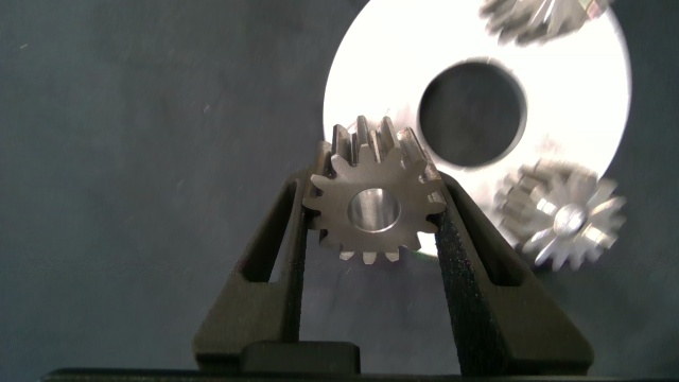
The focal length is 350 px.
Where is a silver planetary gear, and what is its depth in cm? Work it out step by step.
Position in the image: (380, 155)
Edge pixels: (312, 227), (427, 156)
Size in the image = √((427 - 312)² + (227 - 156)²) = 135 px
True size ≈ 3.9 cm
Distance from the camera = focal length · true size / size in the image = 350 · 3.9 / 135 = 10.1 cm
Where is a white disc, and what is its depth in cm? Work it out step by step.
Position in the image: (411, 37)
Edge pixels: (325, 102), (625, 122)
Size in the image = √((625 - 325)² + (122 - 102)²) = 301 px
True size ≈ 14.0 cm
Distance from the camera = focal length · true size / size in the image = 350 · 14.0 / 301 = 16.3 cm
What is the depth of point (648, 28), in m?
0.152
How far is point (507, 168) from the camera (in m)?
0.164
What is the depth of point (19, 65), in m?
0.166
